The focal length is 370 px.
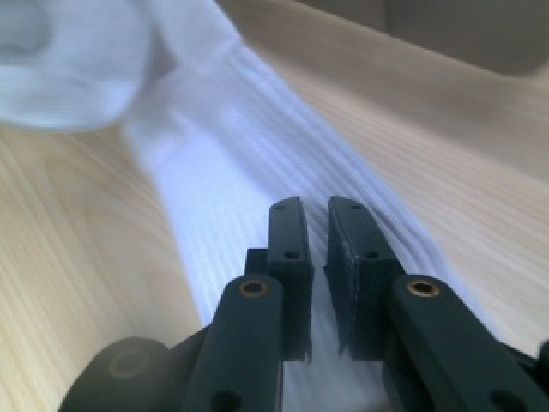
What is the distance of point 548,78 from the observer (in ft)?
0.398

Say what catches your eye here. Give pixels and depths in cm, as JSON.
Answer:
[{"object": "ribbed cloth", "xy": [211, 172], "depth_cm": 12.6}]

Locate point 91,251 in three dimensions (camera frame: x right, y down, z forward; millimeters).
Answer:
(-68, 17, 139)

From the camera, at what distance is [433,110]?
0.127 meters

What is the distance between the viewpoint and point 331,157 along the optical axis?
11.1cm

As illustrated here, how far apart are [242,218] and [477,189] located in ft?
0.234

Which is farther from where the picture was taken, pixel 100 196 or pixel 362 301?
pixel 100 196

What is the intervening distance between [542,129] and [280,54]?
10.2cm

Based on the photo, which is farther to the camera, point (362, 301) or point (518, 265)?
point (518, 265)

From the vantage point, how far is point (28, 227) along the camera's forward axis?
0.153 m

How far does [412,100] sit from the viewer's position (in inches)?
5.18

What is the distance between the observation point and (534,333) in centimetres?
9.1

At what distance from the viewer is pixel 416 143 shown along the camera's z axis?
4.87 inches

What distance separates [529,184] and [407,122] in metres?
0.042

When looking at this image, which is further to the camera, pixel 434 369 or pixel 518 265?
pixel 518 265

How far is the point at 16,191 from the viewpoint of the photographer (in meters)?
0.165

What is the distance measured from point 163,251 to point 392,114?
9.3 cm

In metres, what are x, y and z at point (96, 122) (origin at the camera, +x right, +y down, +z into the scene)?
(-0.081, -0.038, 0.171)
